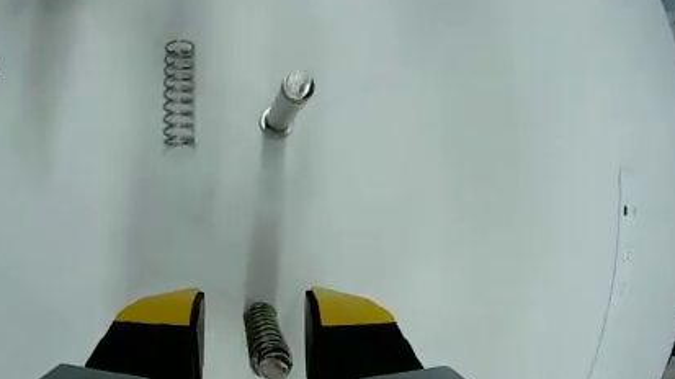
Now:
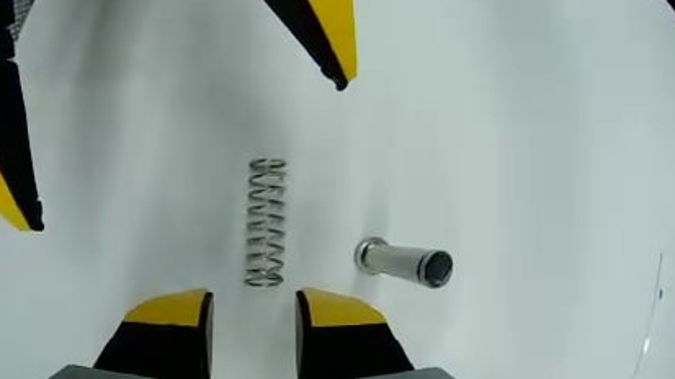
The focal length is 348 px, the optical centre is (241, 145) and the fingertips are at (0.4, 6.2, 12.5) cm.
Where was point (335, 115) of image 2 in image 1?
[239, 9]
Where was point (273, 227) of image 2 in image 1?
[186, 98]
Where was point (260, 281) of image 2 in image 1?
[175, 145]
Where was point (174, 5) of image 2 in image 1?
out of view
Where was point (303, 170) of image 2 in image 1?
[210, 52]
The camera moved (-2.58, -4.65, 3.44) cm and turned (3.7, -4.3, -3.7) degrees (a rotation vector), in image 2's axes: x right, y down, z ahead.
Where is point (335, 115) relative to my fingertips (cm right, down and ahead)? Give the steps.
Match in image 1: (239, 9)
Lens distortion: too large to triangulate
Depth ≈ 15.3 cm
Right of the camera ≈ 4.3 cm
Down from the camera ≈ -1.4 cm
From the fingertips = (right, down, depth) - fingertips = (4.3, -1.4, 15.3) - (0.4, 6.2, 12.5) = (3.9, -7.6, 2.8) cm
If I closed now, would that point be between the fingertips? no
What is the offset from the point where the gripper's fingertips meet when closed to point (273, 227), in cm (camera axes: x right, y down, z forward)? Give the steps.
Match in image 1: (186, 98)
Lens distortion: small
Without the rotation = (186, 98) rotated by (-3.7, 4.3, 3.7) degrees = (215, 118)
Disparity in y = 118 - 227 = -109 px
Pixels from centre = 118 - 145 = -27 px
Depth = (focal length × move down - pixels from centre × move ahead) / disparity = (348 × (-4.65) - (-27) × 3.44) / (-109) = (-1618.2 - (-92.88)) / (-109) = -1525.32 / (-109) = 14.0 cm
Right of the camera = (x - centre x) × depth / focal length = (273 - 241) × 14.0 / 348 = 1.3 cm
Down from the camera = (y - centre y) × depth / focal length = (227 - 145) × 14.0 / 348 = 3.3 cm
From the fingertips = (right, down, depth) - fingertips = (1.3, 3.3, 14.0) - (0.4, 6.2, 12.5) = (0.9, -2.9, 1.5) cm
If I closed now, would that point be between the fingertips? no
